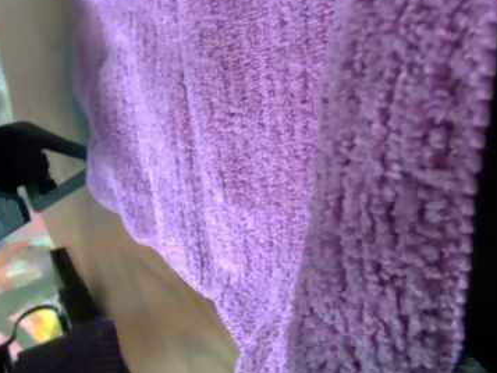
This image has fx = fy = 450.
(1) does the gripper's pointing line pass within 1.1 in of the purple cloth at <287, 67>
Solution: nope
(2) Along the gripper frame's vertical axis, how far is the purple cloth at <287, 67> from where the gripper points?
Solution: 2.0 in up
